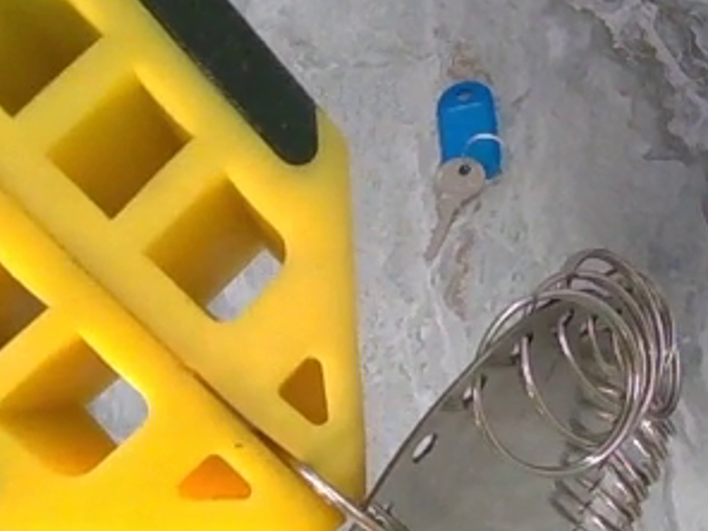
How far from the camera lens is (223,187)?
0.09 meters

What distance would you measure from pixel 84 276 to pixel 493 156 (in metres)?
0.27

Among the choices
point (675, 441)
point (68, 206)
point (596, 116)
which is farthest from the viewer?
point (596, 116)

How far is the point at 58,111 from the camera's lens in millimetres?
80

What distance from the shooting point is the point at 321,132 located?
0.09 m

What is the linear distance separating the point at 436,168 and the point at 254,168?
10.67 inches

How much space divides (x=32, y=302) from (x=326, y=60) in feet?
1.05

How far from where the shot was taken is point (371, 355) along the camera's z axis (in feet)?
1.05

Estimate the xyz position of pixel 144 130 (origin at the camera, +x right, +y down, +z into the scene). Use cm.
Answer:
(-1.9, -1.2, 8.6)

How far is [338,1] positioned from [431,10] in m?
0.04

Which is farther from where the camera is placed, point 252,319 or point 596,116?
point 596,116

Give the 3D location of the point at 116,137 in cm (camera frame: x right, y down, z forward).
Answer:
(-2.1, -1.1, 8.4)

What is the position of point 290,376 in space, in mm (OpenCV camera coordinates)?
(-6, 10, 88)

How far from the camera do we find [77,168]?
8.3 cm

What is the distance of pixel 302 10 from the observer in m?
0.41

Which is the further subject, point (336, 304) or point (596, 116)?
point (596, 116)

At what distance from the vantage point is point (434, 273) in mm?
328

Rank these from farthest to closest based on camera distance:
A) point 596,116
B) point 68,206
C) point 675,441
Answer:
1. point 596,116
2. point 675,441
3. point 68,206

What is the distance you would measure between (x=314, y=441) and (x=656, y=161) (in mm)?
268

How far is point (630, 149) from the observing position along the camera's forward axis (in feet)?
1.09

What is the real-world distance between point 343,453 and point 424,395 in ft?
0.72

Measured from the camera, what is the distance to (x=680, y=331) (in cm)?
29.2
